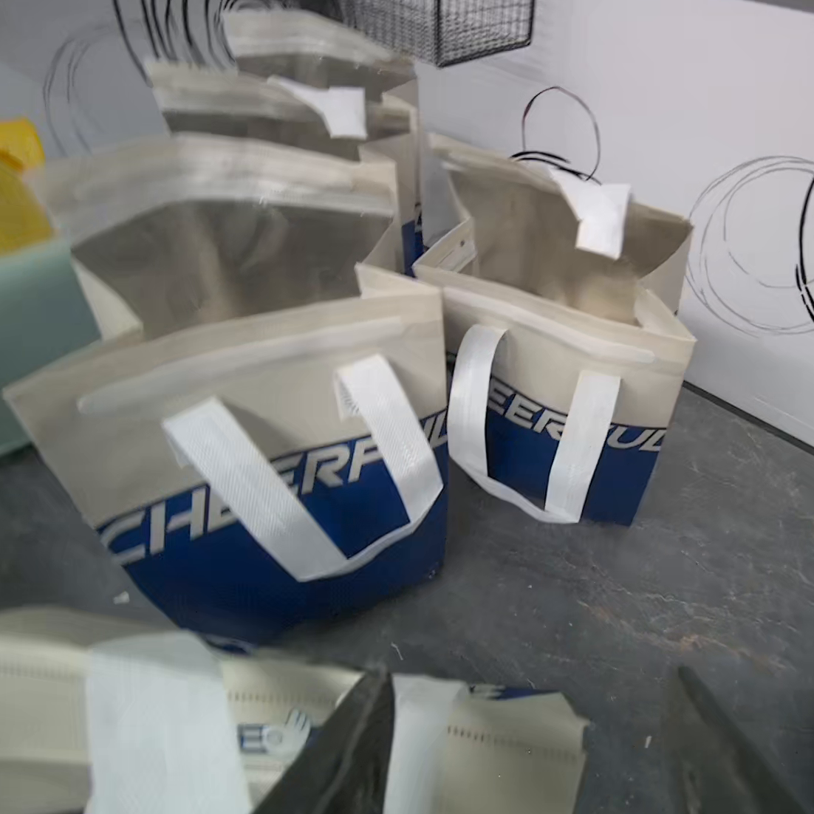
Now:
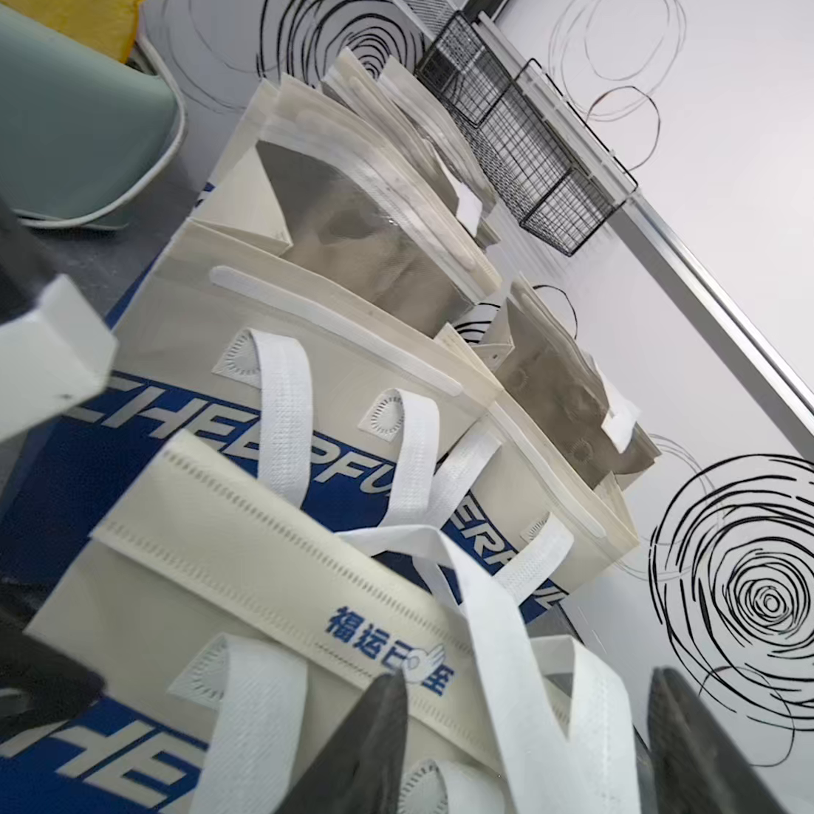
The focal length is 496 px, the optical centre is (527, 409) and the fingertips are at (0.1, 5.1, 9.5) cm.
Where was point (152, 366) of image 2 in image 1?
[138, 494]
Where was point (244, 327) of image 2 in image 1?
[161, 423]
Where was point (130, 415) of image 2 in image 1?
[162, 536]
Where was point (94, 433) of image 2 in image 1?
[155, 558]
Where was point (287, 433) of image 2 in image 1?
[249, 483]
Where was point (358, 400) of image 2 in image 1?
[322, 398]
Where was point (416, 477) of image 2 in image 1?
[401, 438]
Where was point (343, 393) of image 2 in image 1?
[302, 402]
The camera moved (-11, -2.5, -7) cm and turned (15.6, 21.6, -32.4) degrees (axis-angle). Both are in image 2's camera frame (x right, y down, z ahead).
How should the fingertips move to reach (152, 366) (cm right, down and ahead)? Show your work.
Match in image 1: (138, 494)
Lens distortion: small
Corrected for the turn = (138, 494) rotated by (-15.6, -21.6, 32.4) degrees = (-354, 284)
Disparity in x = -354 − 152 = -506 px
Pixels from centre = -354 − 527 = -881 px
Depth = (focal length × move right − pixels from centre × move ahead) / disparity = (496 × (-11) − (-881) × (-7)) / (-506) = (-5456 − 6167) / (-506) = -11623 / (-506) = 23.0 cm
Right of the camera = (x − centre x) × depth / focal length = (152 − 527) × 23.0 / 496 = -17.4 cm
Down from the camera = (y − centre y) × depth / focal length = (366 − 409) × 23.0 / 496 = -2.0 cm
Offset = (right, down, depth) − fingertips = (-17.4, -2.0, 23.0) − (0.1, 5.1, 9.5) = (-17.5, -7.1, 13.5) cm
If I closed now, would that point be between the fingertips? no
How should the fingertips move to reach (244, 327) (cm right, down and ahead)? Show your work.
Match in image 1: (161, 423)
Lens distortion: small
Corrected for the turn = (161, 423) rotated by (-15.6, -21.6, 32.4) degrees = (-199, 230)
Disparity in x = -199 − 244 = -443 px
Pixels from centre = -199 − 527 = -726 px
Depth = (focal length × move right − pixels from centre × move ahead) / disparity = (496 × (-11) − (-726) × (-7)) / (-443) = (-5456 − 5082) / (-443) = -10538 / (-443) = 23.8 cm
Right of the camera ≈ -13.7 cm
Down from the camera ≈ -3.7 cm
Offset = (right, down, depth) − fingertips = (-13.7, -3.7, 23.8) − (0.1, 5.1, 9.5) = (-13.8, -8.8, 14.3) cm
If I closed now, would that point be between the fingertips? no
